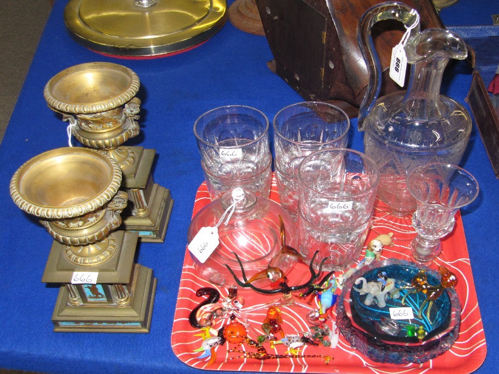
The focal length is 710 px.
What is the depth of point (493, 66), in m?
1.083
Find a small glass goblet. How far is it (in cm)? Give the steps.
Pixel: (437, 205)
Opposite edges: (419, 262), (450, 164)
Apparent size = √((450 − 419)² + (262 − 164)²) = 103 px
True size ≈ 11.9 cm
Depth = focal length × true size / apparent size = 710 × 11.9 / 103 = 82.0 cm
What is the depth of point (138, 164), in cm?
88.0
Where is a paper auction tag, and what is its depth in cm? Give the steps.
Pixel: (398, 65)
Opposite edges: (398, 84), (399, 43)
Apparent size = √((399 − 398)² + (84 − 43)²) = 41 px
True size ≈ 4.7 cm
Depth = focal length × true size / apparent size = 710 × 4.7 / 41 = 81.4 cm
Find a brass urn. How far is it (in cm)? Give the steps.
Pixel: (107, 132)
Opposite edges: (78, 65), (163, 240)
Apparent size = √((163 − 78)² + (240 − 65)²) = 195 px
True size ≈ 23.2 cm
Depth = focal length × true size / apparent size = 710 × 23.2 / 195 = 84.5 cm
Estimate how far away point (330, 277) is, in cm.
83.9
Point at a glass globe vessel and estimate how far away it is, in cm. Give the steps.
Pixel: (245, 240)
Opposite edges: (188, 230), (296, 248)
Apparent size = √((296 − 188)² + (248 − 230)²) = 109 px
True size ≈ 12.9 cm
Depth = focal length × true size / apparent size = 710 × 12.9 / 109 = 84.0 cm
